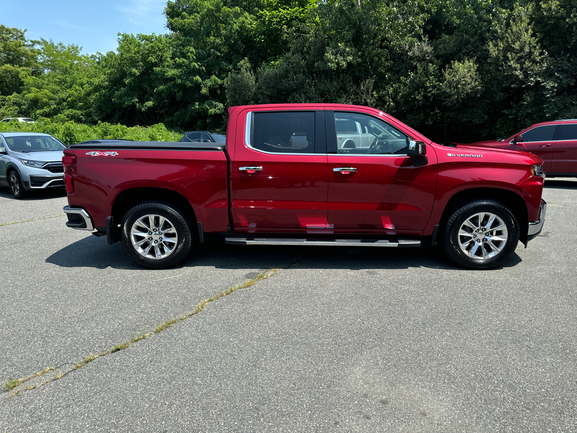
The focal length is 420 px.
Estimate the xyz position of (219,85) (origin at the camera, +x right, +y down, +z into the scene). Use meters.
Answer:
(-5.08, -9.65, 30.70)

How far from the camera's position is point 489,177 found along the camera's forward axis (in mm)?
4738

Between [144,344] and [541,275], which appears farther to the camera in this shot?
[541,275]

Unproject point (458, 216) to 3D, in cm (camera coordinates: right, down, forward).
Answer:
(197, 0, 485)

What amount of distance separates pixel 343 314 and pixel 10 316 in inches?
119

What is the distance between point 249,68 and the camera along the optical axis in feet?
92.5

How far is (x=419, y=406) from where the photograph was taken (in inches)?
99.6

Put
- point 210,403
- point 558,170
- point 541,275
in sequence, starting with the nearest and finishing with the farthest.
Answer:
point 210,403 < point 541,275 < point 558,170

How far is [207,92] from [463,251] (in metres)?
27.9

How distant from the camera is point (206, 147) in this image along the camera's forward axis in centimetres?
493

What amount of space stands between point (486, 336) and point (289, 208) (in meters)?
2.44

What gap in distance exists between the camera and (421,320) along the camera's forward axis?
12.0 ft

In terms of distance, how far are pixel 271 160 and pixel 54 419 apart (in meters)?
3.20

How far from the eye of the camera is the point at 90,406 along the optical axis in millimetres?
2553

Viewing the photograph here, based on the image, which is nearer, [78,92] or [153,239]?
[153,239]

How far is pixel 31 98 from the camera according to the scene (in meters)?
41.8

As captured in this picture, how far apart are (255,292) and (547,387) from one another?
8.57 ft

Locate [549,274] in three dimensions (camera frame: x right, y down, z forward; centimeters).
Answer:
(301, 66, 482)

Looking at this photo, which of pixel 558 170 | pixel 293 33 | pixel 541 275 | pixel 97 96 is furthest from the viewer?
pixel 97 96

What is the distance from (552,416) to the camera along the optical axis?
244 centimetres

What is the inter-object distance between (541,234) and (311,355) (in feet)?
17.4

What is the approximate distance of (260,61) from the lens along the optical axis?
30.8m
